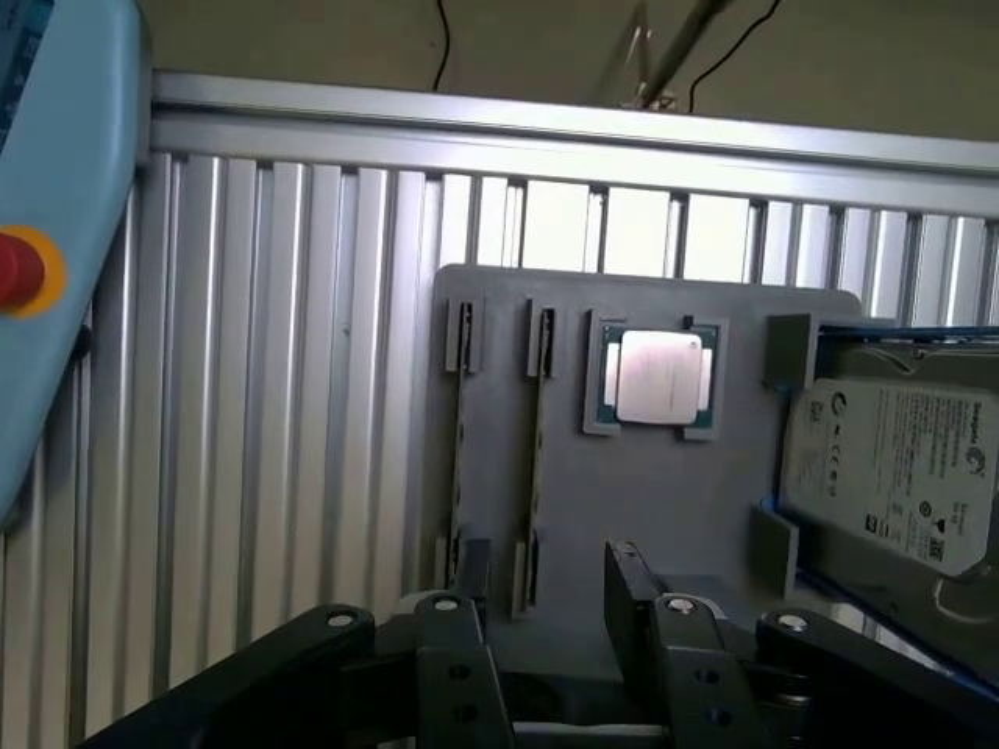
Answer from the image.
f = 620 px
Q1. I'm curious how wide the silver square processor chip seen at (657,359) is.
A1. roughly 38 mm

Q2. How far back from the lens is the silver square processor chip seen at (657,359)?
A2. That's 281 mm.

